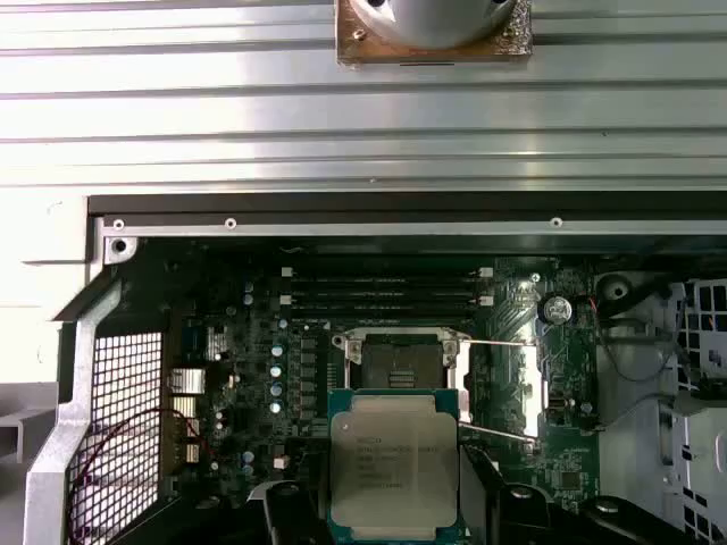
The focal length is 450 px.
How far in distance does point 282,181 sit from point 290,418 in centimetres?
18.6

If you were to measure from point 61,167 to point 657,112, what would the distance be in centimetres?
49.3

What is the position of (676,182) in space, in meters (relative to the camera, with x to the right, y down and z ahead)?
(0.247, -0.076, 0.349)

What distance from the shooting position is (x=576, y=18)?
0.360 meters

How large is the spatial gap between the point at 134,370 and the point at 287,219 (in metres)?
0.155

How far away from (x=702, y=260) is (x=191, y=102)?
410 millimetres

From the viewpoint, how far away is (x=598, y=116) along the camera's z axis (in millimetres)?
357

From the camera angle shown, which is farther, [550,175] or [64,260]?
[550,175]

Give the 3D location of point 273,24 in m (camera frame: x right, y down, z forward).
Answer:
(-0.075, -0.213, 0.374)

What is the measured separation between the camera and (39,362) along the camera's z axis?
0.207 metres

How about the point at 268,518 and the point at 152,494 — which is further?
the point at 152,494

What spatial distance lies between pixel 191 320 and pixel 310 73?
0.222 meters

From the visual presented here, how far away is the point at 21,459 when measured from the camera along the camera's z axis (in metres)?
0.317

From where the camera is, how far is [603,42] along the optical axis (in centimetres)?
35.9

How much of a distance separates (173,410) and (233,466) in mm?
64

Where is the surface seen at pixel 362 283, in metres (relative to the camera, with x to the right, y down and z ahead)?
(0.001, 0.003, 0.337)

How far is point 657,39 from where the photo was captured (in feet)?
1.168

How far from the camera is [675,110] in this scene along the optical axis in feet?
1.158

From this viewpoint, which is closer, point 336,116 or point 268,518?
point 268,518

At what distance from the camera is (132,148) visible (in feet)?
1.237

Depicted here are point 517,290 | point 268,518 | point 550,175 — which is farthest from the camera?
point 550,175

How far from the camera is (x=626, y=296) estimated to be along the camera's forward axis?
344 millimetres

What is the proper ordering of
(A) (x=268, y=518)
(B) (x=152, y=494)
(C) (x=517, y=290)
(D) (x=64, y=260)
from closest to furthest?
(A) (x=268, y=518)
(D) (x=64, y=260)
(B) (x=152, y=494)
(C) (x=517, y=290)
